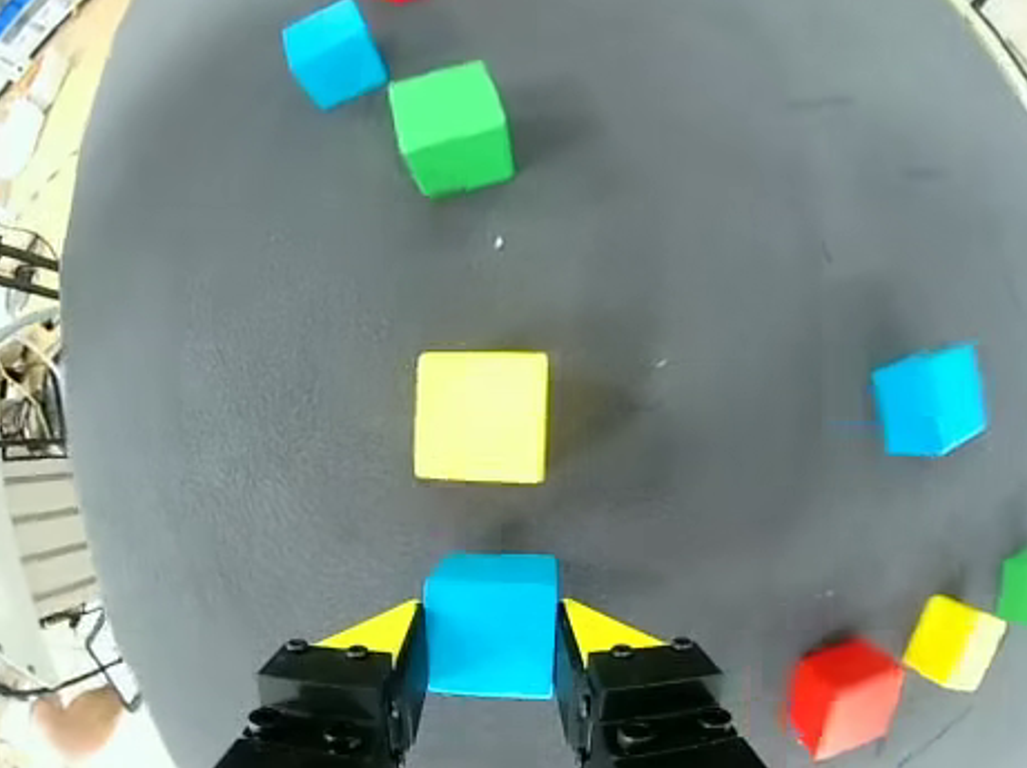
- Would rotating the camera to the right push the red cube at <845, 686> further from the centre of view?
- no
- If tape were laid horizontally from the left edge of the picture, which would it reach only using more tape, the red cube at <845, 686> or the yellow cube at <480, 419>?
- the red cube
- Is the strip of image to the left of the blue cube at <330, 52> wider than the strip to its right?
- no
